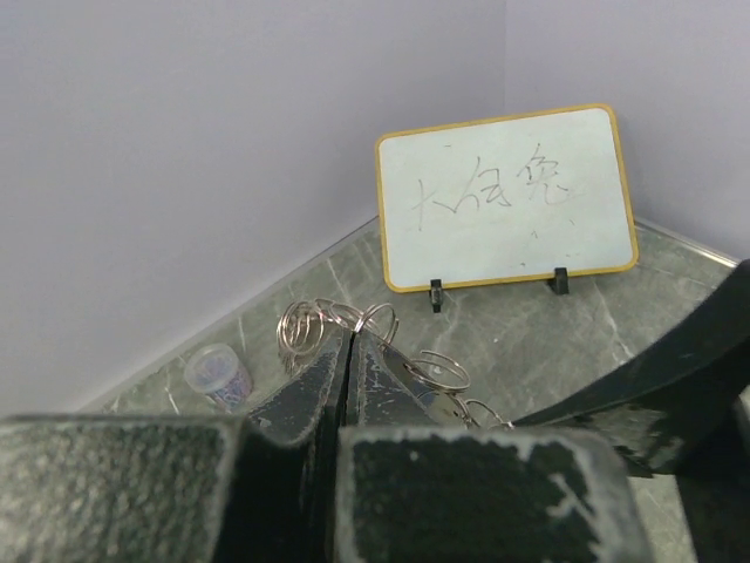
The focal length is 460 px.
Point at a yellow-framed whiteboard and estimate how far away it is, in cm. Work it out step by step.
Location: (511, 198)
Edge pixels: (380, 210), (627, 185)
Span in the image = √((627 - 380)² + (210 - 185)²) = 248 px
Physical span ≈ 30.0 cm
Depth = focal length × physical span / span in the image = 460 × 30.0 / 248 = 55.6 cm
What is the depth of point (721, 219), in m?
0.573
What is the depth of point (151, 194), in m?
0.511
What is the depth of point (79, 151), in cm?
44.6
